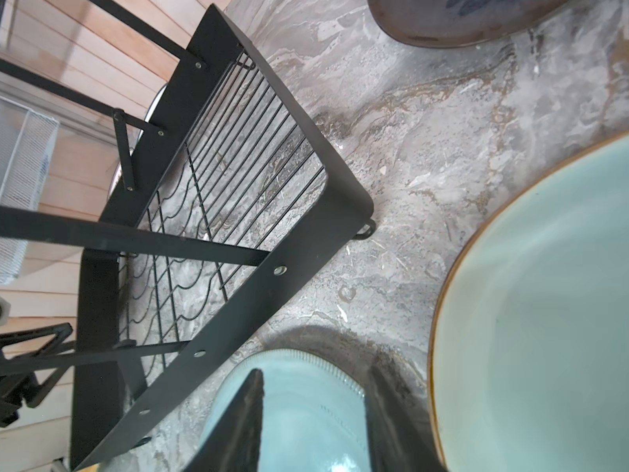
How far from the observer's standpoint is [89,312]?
1.364ft

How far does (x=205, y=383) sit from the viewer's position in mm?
271

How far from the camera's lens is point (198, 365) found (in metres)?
0.213

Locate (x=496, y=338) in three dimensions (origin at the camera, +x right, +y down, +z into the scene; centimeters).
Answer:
(8.9, 4.7, 13.0)

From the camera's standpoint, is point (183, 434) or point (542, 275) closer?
point (542, 275)

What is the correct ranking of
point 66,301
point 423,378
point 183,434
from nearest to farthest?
point 423,378 < point 183,434 < point 66,301

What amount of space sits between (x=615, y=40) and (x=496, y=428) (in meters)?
0.176

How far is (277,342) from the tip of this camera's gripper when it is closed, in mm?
131

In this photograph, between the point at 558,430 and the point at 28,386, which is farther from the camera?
the point at 28,386

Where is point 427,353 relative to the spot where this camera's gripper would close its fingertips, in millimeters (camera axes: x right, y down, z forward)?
(64, 12, 52)

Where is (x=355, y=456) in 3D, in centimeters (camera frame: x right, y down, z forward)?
(2.4, 12.3, 15.9)

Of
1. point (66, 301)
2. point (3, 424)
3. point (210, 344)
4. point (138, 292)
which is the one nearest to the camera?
point (210, 344)

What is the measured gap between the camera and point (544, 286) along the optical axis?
122 mm

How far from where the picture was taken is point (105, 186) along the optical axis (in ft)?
2.385

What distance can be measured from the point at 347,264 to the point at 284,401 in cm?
10.8

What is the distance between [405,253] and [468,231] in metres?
0.036

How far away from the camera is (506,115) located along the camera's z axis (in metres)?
0.144

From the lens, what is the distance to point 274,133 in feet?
0.892

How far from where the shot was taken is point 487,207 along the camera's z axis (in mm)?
142

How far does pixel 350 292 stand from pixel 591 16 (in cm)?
18.5

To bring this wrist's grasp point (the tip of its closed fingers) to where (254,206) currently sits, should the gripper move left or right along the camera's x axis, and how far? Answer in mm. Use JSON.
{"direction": "left", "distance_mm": 62}

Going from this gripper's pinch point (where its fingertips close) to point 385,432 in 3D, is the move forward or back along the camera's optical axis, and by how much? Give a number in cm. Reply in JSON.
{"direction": "back", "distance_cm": 2.3}

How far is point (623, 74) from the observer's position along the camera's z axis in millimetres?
118

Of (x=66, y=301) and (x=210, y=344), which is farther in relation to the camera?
(x=66, y=301)

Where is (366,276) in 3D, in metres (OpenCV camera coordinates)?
(0.035, 0.025, 0.179)

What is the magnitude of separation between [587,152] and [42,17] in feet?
2.529

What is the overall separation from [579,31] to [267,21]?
0.320 metres
